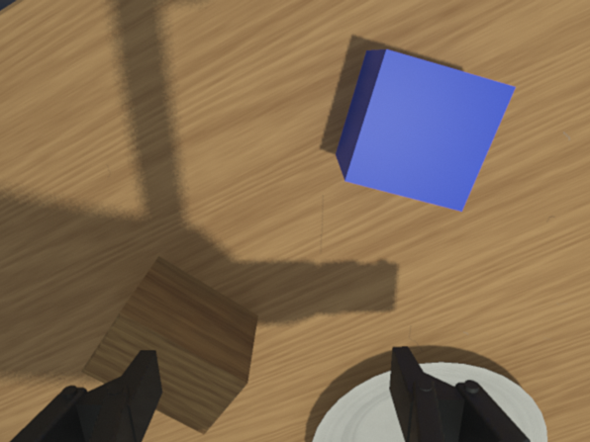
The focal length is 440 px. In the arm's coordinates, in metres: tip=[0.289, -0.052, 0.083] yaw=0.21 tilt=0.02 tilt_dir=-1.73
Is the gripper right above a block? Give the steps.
Block: pixel (184, 343)
Spot straight below the gripper: (281, 279)
Offset right in the picture: about -0.039 m
Offset up in the picture: about -0.002 m
Picture right, in the arm's axes = (cos(yaw), sin(yaw)) = (cos(0.21), sin(0.21)) = (0.978, 0.208)
Picture up, in the arm's axes = (-sin(yaw), cos(yaw)) = (-0.208, 0.978)
Move = offset right * picture right + offset up * picture up = -0.039 * (0.978, 0.208) + (-0.002) * (-0.208, 0.978) = (-0.038, -0.010) m
Target = tip + move = (0.289, -0.052) + (-0.038, -0.010) = (0.251, -0.062) m
Distance to move = sqrt((-0.038)^2 + (-0.010)^2) = 0.039 m
Lined up (within 0.02 m)? 0.039 >= 0.02, so no
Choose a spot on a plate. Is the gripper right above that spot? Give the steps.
Plate: pixel (377, 435)
Spot straight below the gripper: (281, 279)
Offset right in the picture: about 0.058 m
Offset up in the picture: about -0.108 m
Picture right, in the arm's axes = (cos(yaw), sin(yaw)) = (cos(0.21), sin(0.21)) = (0.978, 0.208)
Picture up, in the arm's axes = (-sin(yaw), cos(yaw)) = (-0.208, 0.978)
Move = offset right * picture right + offset up * picture up = 0.058 * (0.978, 0.208) + (-0.108) * (-0.208, 0.978) = (0.079, -0.094) m
Target = tip + move = (0.289, -0.052) + (0.079, -0.094) = (0.368, -0.146) m
Distance to move = sqrt(0.079^2 + (-0.094)^2) = 0.123 m
Lined up (within 0.02 m)? 0.123 >= 0.02, so no
